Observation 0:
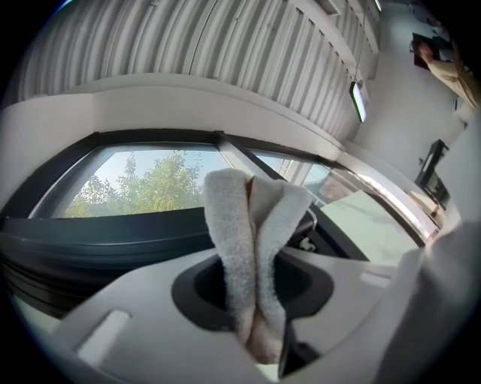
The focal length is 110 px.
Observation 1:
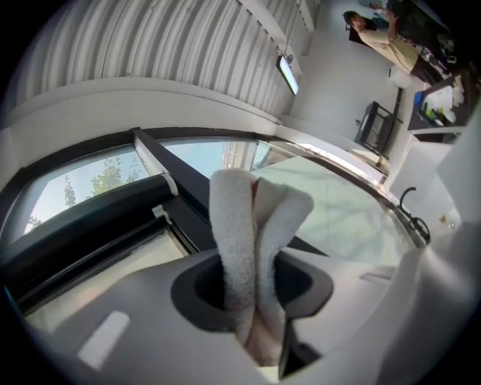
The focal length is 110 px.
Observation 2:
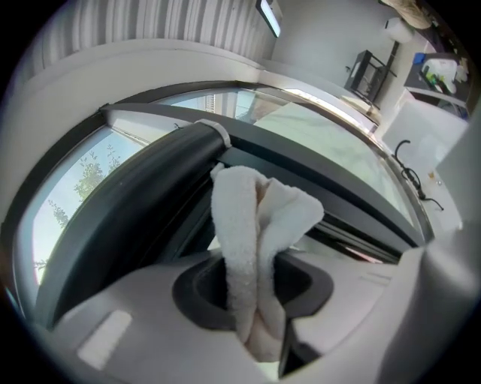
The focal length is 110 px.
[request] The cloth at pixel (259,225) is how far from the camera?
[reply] Roughly 3.4 inches from the viewpoint.
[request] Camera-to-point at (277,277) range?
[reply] Maybe 2.7 inches.
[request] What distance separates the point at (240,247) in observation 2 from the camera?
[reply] Approximately 2.8 inches.
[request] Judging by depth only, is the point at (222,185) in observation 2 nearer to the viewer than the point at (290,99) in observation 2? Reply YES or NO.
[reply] YES
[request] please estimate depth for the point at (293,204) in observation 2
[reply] Somewhere near 3.3 inches.
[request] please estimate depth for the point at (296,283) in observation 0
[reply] It's roughly 2.4 inches from the lens.
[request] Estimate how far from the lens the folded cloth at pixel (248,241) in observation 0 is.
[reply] That's 3.2 inches.
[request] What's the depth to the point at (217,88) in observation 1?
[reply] The depth is 42.9 inches.
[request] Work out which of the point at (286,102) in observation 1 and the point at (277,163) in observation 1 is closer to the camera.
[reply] The point at (277,163) in observation 1, I think.
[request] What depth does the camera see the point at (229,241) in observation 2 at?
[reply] I'd say 2.9 inches.
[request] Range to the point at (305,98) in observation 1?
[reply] Maybe 88.1 inches.
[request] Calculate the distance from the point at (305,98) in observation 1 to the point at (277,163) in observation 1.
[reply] That's roughly 114.9 inches.
